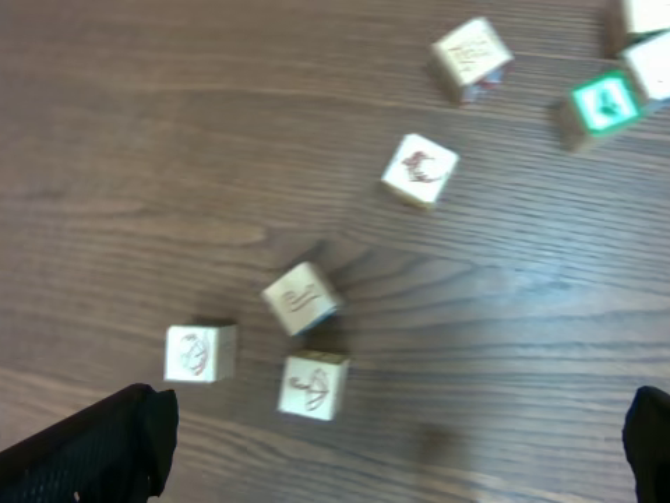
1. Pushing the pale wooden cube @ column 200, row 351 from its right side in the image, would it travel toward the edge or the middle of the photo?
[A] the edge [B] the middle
[A] the edge
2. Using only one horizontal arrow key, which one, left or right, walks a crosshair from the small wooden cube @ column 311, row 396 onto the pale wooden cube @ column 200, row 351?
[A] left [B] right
[A] left
